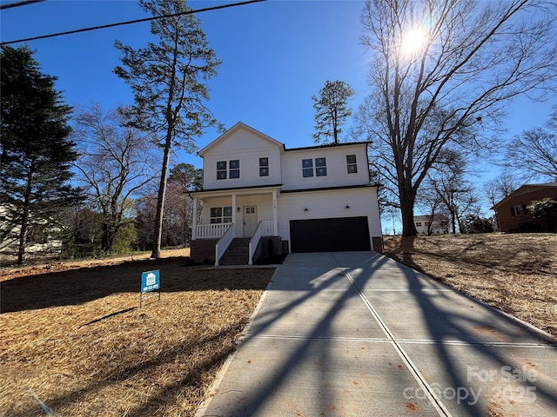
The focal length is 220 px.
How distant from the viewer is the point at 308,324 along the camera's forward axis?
3607 millimetres

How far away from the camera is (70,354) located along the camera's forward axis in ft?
9.28

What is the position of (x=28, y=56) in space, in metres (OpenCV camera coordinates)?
(-16.49, -10.06, 14.76)

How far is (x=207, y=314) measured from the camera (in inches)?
160

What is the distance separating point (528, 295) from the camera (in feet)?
15.1

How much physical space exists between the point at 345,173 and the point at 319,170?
160 cm

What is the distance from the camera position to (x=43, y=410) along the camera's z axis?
1.88 meters

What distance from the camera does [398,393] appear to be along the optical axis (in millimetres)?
2041

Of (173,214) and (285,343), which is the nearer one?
(285,343)

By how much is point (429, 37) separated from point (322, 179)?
38.0 ft

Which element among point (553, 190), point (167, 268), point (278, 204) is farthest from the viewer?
point (553, 190)

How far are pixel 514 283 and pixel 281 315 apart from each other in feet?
19.5

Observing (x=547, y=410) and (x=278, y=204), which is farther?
(x=278, y=204)

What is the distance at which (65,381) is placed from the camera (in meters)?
2.29

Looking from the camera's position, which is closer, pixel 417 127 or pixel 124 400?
pixel 124 400

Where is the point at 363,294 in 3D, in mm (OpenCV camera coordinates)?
(1928, 1948, 5090)

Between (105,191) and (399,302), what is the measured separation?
24094mm

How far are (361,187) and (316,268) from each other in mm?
7264

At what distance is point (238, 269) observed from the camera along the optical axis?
8648mm

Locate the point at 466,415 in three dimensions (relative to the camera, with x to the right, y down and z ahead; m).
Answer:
(1.49, 1.65, 1.78)

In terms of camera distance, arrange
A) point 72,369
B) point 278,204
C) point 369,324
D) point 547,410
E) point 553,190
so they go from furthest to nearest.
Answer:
point 553,190, point 278,204, point 369,324, point 72,369, point 547,410

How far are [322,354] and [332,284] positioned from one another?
3.40 metres

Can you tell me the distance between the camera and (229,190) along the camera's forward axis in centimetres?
1259
